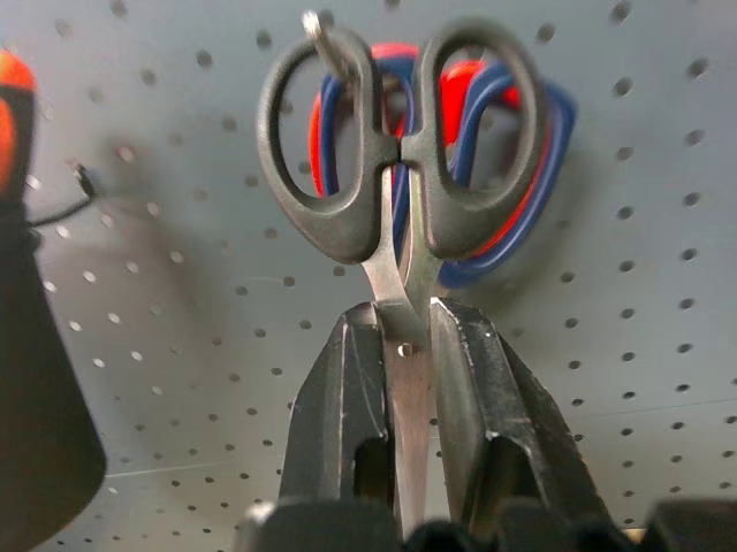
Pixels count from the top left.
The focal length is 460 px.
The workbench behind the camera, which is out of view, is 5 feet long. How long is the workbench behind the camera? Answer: 5 feet
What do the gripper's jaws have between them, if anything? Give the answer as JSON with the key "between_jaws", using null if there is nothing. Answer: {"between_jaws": "scissors"}
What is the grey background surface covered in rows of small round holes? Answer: A pegboard
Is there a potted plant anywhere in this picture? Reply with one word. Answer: No
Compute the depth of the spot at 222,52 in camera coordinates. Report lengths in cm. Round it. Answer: around 17 cm
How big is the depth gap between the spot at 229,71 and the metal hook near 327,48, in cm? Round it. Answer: around 8 cm
